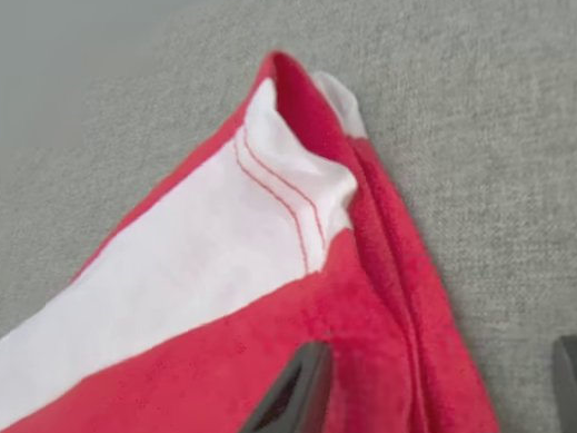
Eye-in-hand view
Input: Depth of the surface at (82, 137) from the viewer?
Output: about 27.6 centimeters
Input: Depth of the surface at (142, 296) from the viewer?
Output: about 17.7 centimeters
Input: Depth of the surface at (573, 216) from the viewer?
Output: about 8.8 centimeters
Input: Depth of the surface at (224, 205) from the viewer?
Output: about 16.2 centimeters
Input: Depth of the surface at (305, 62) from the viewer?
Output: about 16.8 centimeters
